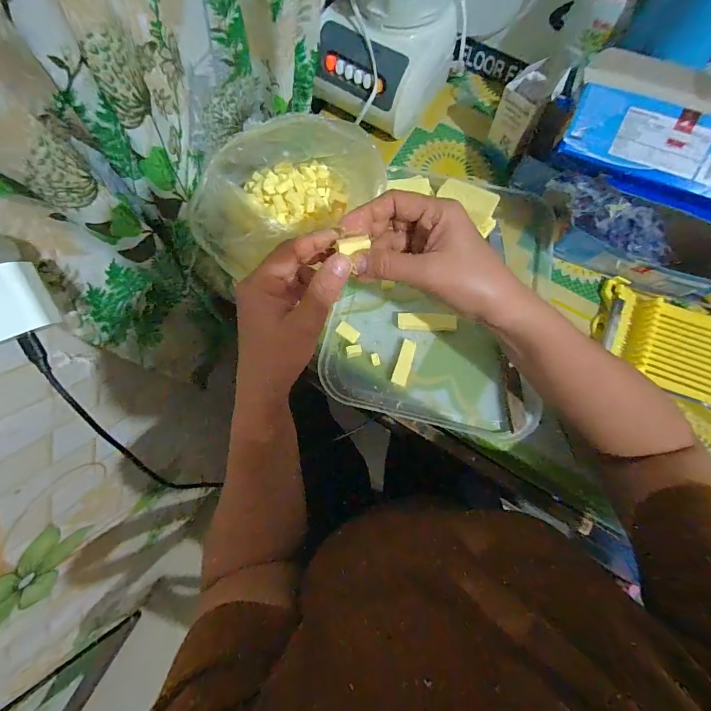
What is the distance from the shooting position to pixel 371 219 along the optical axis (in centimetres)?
26.1

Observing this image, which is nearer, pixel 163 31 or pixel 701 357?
pixel 163 31

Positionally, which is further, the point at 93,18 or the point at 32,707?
the point at 32,707

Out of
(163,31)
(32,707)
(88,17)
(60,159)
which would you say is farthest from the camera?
(32,707)

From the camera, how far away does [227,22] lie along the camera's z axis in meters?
0.274

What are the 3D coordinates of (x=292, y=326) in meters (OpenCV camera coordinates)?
(-0.044, -0.021, 0.264)

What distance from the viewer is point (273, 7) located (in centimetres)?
30.0

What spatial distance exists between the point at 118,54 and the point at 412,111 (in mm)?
377

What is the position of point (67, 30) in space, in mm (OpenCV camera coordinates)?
(-147, -167, 183)

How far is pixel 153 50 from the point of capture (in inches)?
9.54

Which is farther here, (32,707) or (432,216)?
(32,707)

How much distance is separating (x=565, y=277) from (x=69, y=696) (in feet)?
4.021

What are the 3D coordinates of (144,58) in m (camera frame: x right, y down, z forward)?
(-0.141, -0.199, 0.240)

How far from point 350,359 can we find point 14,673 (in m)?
0.702

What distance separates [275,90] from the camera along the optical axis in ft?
1.228

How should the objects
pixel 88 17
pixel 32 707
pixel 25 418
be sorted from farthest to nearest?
pixel 32 707, pixel 25 418, pixel 88 17

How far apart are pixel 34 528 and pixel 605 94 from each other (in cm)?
76.8

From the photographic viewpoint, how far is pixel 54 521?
491mm

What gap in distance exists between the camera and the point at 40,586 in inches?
21.18

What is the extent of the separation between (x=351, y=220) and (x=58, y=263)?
0.815 feet

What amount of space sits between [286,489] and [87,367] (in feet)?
0.840

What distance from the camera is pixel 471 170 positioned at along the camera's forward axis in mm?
493

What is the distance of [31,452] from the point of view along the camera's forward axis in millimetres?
394
